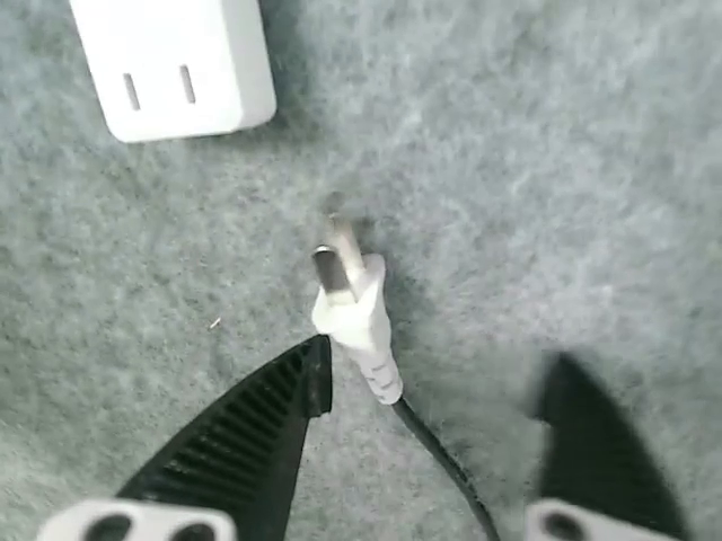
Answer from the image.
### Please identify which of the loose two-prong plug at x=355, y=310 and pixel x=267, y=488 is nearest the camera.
Pixel x=267, y=488

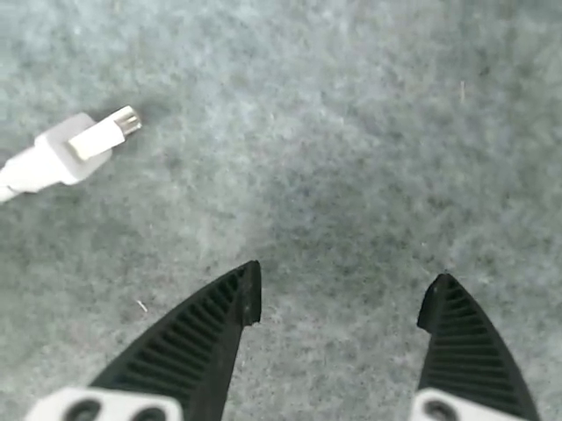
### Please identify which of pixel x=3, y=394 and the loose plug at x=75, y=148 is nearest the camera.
The loose plug at x=75, y=148

